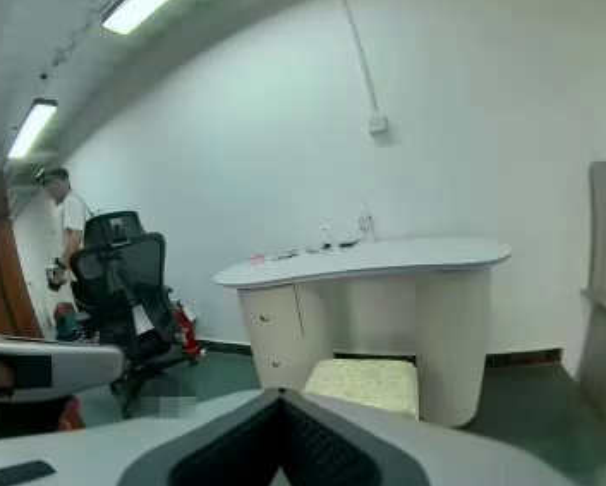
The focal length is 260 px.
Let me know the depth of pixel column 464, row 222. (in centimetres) 114 cm.
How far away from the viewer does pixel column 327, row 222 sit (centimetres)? 139 cm.
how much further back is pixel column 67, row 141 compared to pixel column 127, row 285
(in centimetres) 112 cm.
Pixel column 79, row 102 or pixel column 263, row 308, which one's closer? Pixel column 263, row 308.
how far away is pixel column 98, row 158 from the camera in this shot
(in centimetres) 212 cm.
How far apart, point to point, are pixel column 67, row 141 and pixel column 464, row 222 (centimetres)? 397 cm.
